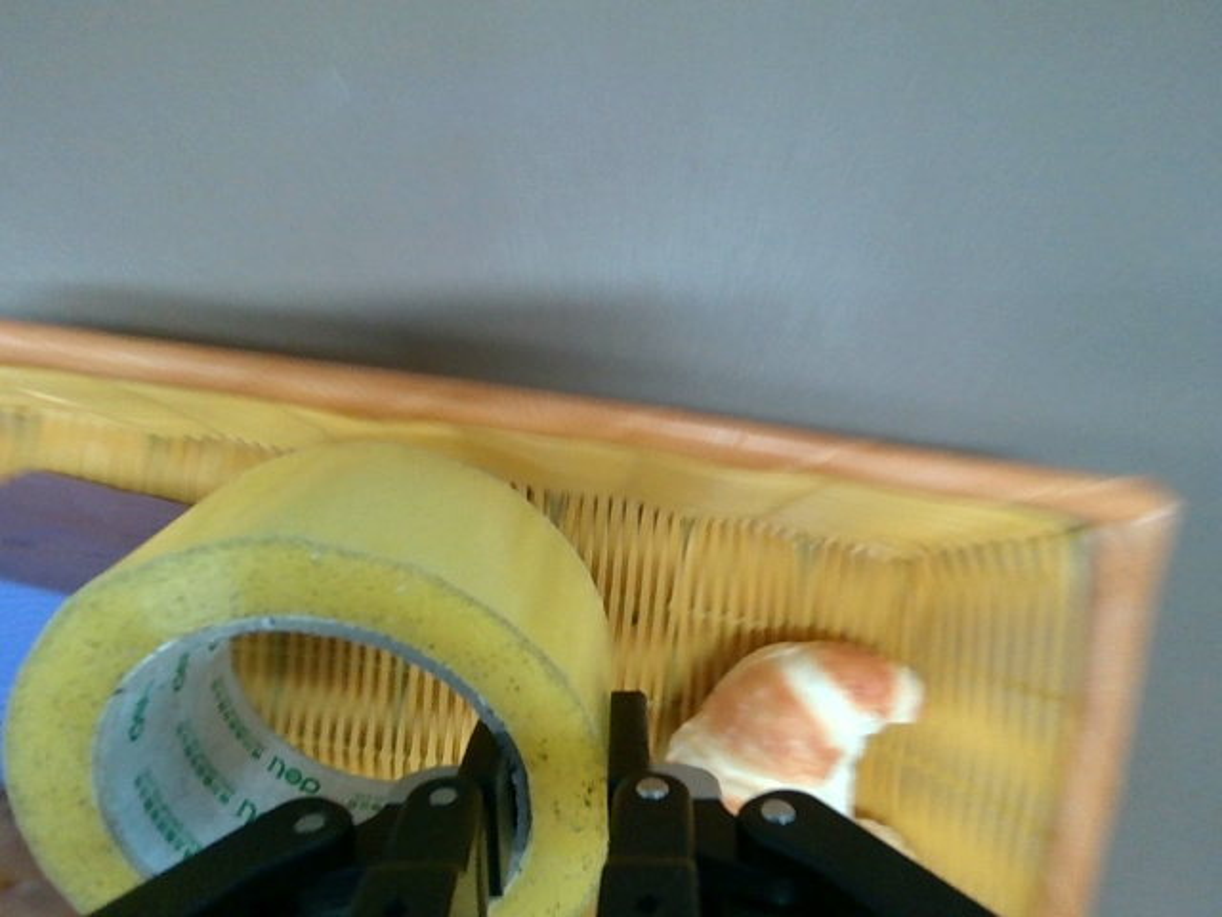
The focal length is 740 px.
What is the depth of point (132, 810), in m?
0.130
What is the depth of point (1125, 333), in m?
0.242
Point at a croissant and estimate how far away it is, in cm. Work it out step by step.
Position in the image: (793, 717)
Endpoints: (723, 675), (858, 765)
Apparent size = √((858 − 723)² + (765 − 675)²) = 162 px
True size ≈ 4.9 cm
Depth = focal length × true size ÷ apparent size = 740 × 4.9 ÷ 162 = 22.4 cm
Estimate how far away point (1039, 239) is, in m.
0.237
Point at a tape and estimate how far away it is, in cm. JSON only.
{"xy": [327, 595], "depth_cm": 11.2}
